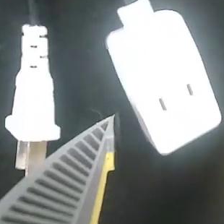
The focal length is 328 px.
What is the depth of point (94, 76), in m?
0.13
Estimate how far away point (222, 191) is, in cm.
16.0
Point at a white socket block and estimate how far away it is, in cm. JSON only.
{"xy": [161, 76], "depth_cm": 12.4}
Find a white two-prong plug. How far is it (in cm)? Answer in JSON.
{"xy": [33, 101], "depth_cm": 11.7}
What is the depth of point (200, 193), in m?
0.16
